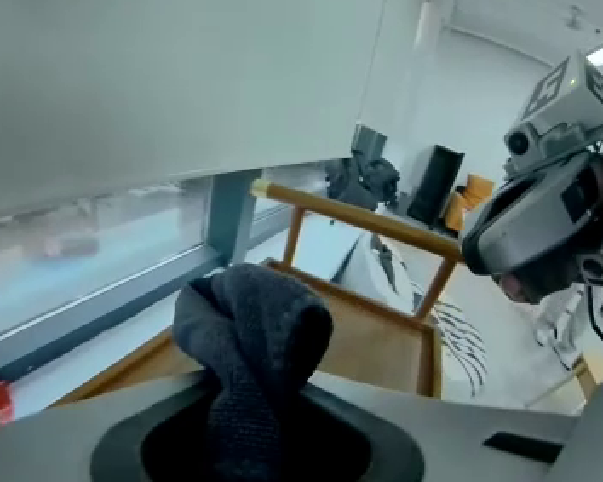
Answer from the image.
Query: How much farther off is the spot at pixel (436, 367) than the cloth seen at (252, 355)?
A. 44.5 cm
B. 21.3 cm
Result: B.
Query: distance from the spot at pixel (201, 152) to the cloth seen at (252, 355)?
A. 23.9 cm
B. 43.1 cm
Result: B.
Query: Depth reading at the spot at pixel (74, 51)?
A. 17.6 cm
B. 28.6 cm
Result: A.
